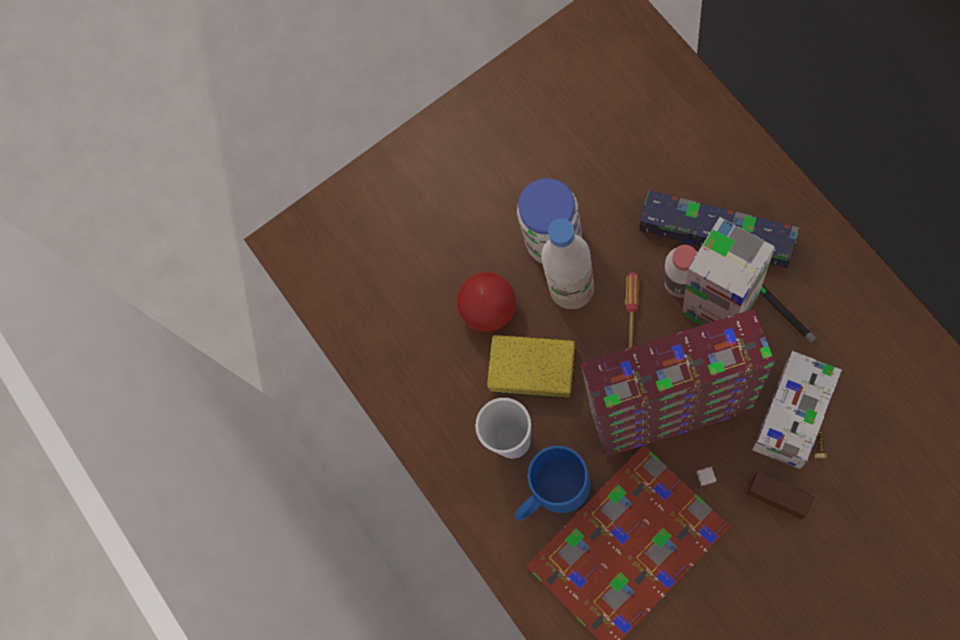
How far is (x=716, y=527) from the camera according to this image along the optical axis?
58.63 inches

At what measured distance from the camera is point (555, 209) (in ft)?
4.891

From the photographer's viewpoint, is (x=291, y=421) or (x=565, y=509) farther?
(x=291, y=421)

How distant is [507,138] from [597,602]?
64.3 cm

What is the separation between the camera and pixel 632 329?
1568 mm

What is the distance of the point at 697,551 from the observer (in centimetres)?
148.5

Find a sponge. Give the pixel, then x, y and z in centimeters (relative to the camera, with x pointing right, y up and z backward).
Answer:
(531,366), at (6.7, -6.0, -154.8)

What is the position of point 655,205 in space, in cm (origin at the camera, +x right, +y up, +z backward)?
(23.2, 15.1, -157.9)

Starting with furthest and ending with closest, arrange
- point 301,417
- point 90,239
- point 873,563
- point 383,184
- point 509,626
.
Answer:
point 90,239 > point 301,417 > point 509,626 > point 383,184 > point 873,563

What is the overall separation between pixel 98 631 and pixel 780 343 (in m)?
1.409

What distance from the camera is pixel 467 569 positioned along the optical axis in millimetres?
2174

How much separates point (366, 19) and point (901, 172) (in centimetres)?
119.4

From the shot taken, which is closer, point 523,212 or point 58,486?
point 523,212

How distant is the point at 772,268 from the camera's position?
1.576 m

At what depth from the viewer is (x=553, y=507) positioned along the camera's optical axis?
1.474 metres

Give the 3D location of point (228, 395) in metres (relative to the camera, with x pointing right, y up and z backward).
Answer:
(-0.396, -0.119, -1.882)

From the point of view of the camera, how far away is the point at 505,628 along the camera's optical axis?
213.8 cm

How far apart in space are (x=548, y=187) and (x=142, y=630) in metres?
1.258
